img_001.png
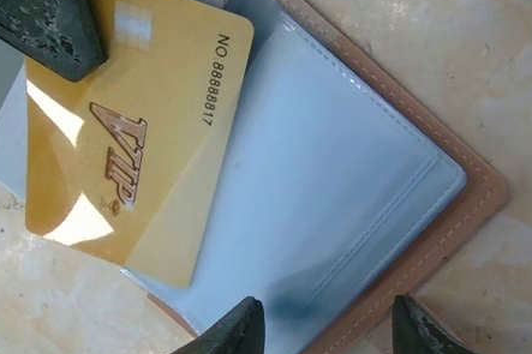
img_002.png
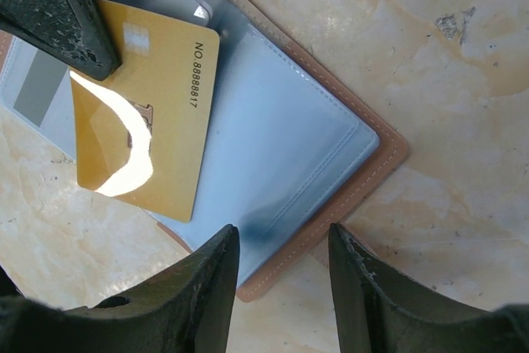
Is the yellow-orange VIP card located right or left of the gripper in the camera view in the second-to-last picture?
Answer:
left
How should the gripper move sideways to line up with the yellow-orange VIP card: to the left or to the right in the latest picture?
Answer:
left
